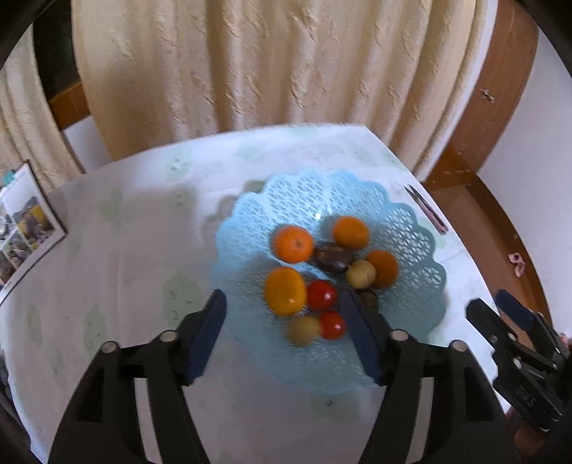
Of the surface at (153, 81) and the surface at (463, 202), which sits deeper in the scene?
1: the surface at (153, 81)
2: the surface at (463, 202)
2
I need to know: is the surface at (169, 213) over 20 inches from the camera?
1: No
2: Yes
1
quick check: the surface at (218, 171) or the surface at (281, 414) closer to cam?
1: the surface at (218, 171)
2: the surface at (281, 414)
2
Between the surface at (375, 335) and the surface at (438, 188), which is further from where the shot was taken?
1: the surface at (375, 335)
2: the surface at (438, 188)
2
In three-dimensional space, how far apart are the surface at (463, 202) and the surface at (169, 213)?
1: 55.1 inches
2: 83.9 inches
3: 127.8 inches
2
